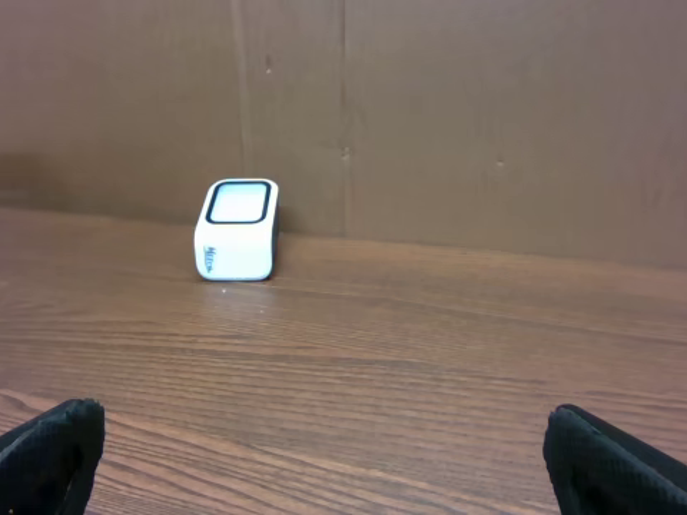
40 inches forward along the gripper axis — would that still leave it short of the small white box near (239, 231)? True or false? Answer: false
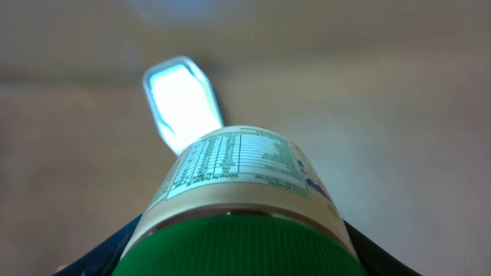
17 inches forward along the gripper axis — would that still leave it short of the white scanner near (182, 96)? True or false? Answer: false
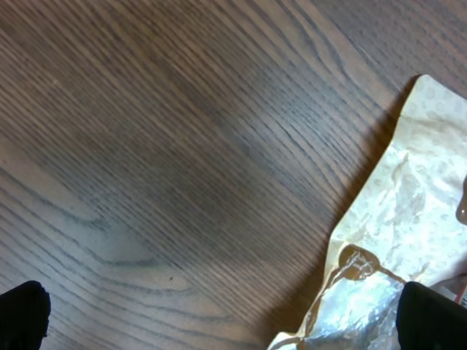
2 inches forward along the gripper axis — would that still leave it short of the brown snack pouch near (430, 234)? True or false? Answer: true
